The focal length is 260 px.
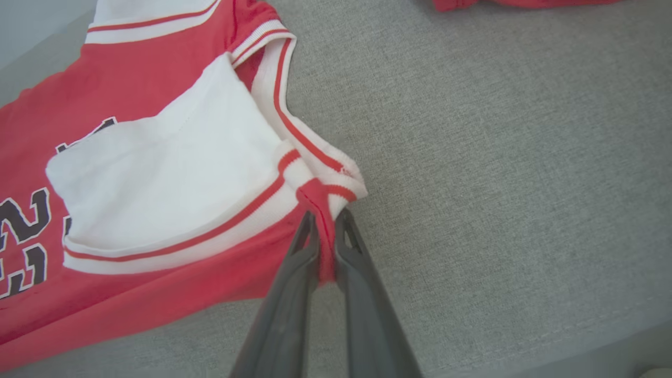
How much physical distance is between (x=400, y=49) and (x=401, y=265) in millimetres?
134

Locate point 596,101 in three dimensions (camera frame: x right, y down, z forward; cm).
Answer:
(14.5, -6.0, 13.7)

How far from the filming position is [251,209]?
14.0 centimetres

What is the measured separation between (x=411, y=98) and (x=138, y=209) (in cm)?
17.4

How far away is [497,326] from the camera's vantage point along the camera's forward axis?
12.4 cm

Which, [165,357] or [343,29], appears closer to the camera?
[165,357]

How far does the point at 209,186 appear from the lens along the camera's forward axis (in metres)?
0.147

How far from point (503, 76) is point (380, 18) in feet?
0.290

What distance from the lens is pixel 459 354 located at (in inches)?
4.82

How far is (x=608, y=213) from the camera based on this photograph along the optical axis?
0.127 metres

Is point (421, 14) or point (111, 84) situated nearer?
point (421, 14)

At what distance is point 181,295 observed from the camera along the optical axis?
141mm

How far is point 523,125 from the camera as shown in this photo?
0.459ft

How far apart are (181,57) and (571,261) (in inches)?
10.96

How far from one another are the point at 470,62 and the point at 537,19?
0.175ft

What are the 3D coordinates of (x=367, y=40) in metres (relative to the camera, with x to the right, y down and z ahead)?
(0.020, -0.112, 0.169)

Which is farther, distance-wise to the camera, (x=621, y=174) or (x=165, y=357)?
(x=165, y=357)

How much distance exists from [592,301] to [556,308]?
18 millimetres

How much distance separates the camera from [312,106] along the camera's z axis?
16.4cm

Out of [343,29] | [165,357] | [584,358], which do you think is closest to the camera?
[584,358]

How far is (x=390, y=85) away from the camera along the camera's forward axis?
0.157 metres

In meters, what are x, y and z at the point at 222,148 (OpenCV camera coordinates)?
(-0.067, -0.036, 0.152)

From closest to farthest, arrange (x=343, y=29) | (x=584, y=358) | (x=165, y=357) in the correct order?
1. (x=584, y=358)
2. (x=165, y=357)
3. (x=343, y=29)
